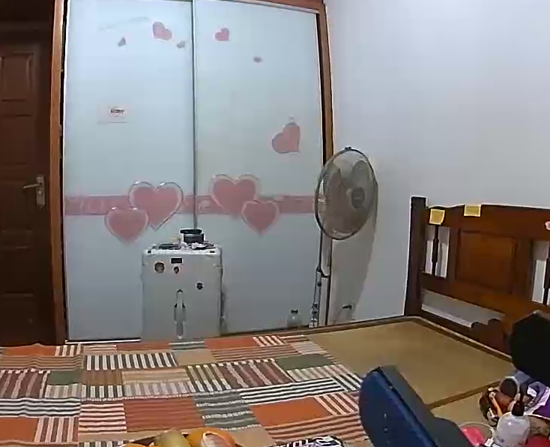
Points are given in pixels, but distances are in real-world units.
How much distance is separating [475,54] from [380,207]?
93.0 cm

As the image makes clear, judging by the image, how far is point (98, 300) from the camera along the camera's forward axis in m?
2.243

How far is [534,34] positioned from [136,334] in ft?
7.545

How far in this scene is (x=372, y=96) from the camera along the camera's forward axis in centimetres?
230.2

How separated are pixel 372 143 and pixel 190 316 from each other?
4.108 feet

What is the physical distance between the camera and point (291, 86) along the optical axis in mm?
2590

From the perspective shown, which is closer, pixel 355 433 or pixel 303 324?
pixel 355 433

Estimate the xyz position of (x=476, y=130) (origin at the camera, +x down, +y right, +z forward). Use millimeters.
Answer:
(-356, 803, 1666)

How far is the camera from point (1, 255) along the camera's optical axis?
2523 mm

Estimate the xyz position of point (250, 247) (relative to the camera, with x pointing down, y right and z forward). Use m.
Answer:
(0.133, -0.133, 2.536)

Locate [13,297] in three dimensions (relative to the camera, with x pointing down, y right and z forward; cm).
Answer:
(47.2, -164.4, 256.0)

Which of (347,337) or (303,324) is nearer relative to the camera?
(347,337)

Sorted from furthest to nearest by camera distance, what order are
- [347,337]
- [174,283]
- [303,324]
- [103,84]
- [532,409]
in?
[303,324], [103,84], [174,283], [347,337], [532,409]

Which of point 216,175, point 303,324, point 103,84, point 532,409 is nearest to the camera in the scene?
point 532,409

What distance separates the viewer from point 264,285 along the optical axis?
2.575 m

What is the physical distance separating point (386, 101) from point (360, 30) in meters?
0.456

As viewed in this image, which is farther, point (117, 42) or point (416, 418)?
point (117, 42)

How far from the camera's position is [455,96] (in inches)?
69.03

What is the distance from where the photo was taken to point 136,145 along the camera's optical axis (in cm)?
229.1

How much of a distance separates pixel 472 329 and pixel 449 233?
394 mm

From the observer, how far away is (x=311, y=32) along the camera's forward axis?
2.629m

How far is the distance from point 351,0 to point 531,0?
4.139 feet

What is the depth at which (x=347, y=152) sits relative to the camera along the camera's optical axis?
2.168 meters
